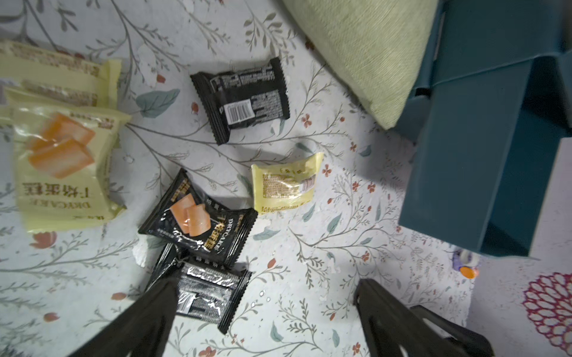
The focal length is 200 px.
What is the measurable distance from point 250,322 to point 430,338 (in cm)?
18.2

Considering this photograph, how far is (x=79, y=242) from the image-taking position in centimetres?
13.4

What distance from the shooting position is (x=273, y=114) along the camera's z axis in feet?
0.612

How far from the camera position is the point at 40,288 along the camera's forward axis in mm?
125

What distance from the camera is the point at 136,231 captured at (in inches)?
5.90

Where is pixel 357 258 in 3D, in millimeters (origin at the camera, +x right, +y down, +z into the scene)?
(124, 110, 287)

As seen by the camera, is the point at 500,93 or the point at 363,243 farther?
the point at 363,243

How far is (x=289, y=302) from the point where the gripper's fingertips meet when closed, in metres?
0.158

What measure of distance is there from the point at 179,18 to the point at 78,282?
0.626ft

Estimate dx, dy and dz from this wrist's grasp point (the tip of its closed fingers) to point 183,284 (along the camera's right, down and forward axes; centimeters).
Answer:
(-6.8, 2.8, 6.0)

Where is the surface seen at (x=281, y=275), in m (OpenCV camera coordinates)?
(0.010, 0.101, 0.220)

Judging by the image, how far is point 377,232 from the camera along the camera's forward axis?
0.308 m

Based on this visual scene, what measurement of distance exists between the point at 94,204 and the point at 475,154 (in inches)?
10.63

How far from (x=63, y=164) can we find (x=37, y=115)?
24 mm

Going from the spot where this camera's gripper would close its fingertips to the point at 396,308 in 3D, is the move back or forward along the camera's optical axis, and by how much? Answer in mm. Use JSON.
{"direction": "back", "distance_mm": 22}

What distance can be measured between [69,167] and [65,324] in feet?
0.341

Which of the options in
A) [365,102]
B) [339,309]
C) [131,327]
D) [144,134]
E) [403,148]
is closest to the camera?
[131,327]

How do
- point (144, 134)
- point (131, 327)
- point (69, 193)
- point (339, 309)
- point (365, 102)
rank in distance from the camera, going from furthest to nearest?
point (339, 309) > point (365, 102) > point (144, 134) > point (69, 193) > point (131, 327)

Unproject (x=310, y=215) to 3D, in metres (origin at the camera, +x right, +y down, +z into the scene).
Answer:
(0.045, 0.043, 0.236)

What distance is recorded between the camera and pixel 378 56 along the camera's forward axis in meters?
0.158

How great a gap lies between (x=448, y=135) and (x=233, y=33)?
0.207m

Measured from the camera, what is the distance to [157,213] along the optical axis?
146 mm

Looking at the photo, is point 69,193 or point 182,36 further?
point 182,36

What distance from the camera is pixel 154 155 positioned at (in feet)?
0.498

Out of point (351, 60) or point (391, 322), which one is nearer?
point (391, 322)

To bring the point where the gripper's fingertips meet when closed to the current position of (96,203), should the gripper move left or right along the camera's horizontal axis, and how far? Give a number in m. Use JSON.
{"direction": "left", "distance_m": 0.103}

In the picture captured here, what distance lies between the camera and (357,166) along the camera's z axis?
0.894ft
